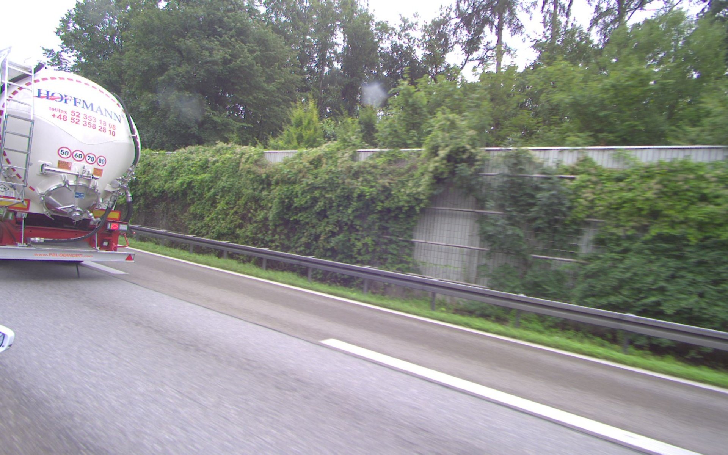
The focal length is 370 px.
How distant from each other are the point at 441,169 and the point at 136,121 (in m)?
7.05

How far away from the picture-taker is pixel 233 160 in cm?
1524

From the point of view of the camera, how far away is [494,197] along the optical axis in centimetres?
1023

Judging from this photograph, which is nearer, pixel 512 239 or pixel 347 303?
pixel 347 303

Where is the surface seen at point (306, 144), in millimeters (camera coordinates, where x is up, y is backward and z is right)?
(3761, -15665, -2465)

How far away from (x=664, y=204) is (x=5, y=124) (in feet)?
39.9

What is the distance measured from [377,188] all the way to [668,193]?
713cm

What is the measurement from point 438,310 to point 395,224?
3.04 m

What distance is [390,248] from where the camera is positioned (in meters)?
11.9

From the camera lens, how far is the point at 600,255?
29.1ft

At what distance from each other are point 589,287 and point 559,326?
1.28 metres

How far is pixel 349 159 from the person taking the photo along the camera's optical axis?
12536 millimetres

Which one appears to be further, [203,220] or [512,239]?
[203,220]

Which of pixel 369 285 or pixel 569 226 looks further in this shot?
pixel 369 285

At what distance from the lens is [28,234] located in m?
6.10

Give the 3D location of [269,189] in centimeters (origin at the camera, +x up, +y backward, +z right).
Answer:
(178, -1427, -367)

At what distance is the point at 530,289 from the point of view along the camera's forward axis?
9621 mm

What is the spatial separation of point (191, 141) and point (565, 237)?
2082cm

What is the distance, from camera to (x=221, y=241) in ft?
45.3

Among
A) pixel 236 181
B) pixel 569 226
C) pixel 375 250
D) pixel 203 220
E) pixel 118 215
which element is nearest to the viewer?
pixel 118 215

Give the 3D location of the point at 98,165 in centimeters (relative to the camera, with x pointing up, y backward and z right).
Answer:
(117, -632, -451)

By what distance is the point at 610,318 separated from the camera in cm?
721

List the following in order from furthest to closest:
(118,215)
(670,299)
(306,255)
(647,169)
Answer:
(306,255) → (647,169) → (670,299) → (118,215)
